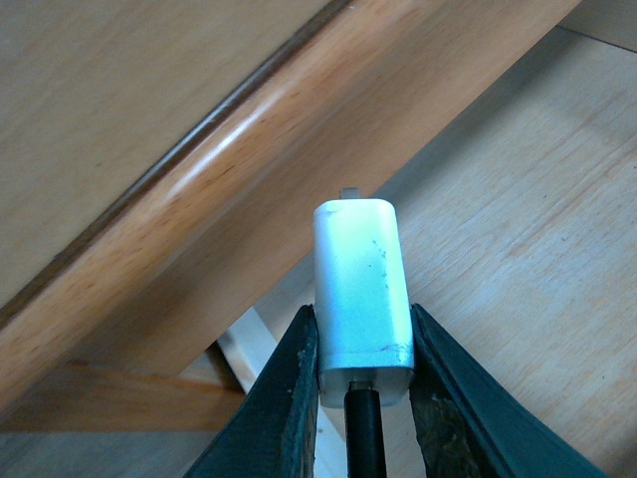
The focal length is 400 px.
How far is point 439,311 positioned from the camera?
27.2cm

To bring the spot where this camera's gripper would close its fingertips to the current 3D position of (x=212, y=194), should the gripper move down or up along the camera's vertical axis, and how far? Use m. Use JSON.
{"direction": "up", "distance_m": 0.036}

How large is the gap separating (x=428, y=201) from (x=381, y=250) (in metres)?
0.22

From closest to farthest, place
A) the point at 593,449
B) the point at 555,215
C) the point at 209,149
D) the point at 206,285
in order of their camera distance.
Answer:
the point at 209,149
the point at 206,285
the point at 593,449
the point at 555,215

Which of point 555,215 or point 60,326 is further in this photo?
point 555,215

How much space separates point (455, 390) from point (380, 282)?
2.9 centimetres

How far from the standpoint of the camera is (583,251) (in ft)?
0.82

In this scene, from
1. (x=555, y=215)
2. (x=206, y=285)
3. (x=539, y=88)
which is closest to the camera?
(x=206, y=285)

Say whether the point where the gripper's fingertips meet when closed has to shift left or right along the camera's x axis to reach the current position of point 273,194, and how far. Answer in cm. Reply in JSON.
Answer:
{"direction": "left", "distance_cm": 2.6}

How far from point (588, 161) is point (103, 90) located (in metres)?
0.29

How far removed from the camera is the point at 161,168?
116 mm

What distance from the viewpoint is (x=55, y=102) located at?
166mm

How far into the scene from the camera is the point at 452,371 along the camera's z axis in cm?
7.4

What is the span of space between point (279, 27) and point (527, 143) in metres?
0.24

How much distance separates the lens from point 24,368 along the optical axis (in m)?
0.12

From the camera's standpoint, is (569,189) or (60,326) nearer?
(60,326)

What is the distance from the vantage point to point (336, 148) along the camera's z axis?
157 millimetres

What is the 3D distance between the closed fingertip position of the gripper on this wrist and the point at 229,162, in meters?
0.06

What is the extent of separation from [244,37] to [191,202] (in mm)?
57

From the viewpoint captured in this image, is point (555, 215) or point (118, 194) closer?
point (118, 194)

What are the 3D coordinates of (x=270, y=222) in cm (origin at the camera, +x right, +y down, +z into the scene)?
(-2.0, -0.9, 16.2)

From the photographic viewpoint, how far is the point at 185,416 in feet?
0.72

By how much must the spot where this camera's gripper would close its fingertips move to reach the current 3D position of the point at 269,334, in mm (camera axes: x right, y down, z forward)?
(-45, 45, 194)

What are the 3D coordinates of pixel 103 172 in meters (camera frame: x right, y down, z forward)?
(-0.070, -0.023, 0.128)

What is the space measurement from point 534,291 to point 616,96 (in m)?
0.16

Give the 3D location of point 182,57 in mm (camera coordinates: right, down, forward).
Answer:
(-48, -66, 139)

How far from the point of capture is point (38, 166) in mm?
147
